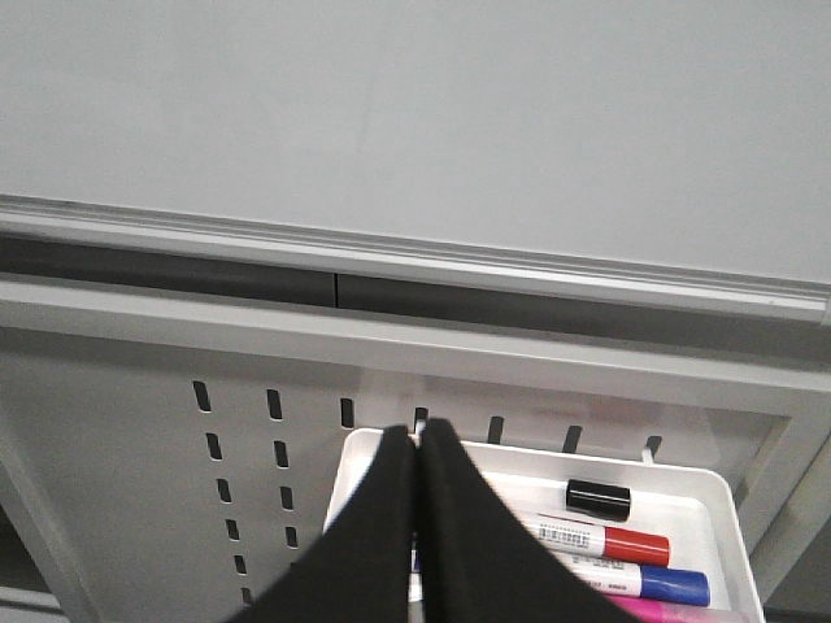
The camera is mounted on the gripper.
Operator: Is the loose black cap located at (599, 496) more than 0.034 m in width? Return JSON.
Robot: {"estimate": false}
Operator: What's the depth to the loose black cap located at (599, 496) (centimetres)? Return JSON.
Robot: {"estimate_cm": 34.2}
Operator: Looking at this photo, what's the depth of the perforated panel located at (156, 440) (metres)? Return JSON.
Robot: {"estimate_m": 0.381}
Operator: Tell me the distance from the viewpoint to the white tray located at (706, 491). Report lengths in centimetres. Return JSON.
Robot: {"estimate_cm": 34.2}
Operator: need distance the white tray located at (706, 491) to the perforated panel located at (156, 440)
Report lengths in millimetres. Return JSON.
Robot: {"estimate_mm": 313}
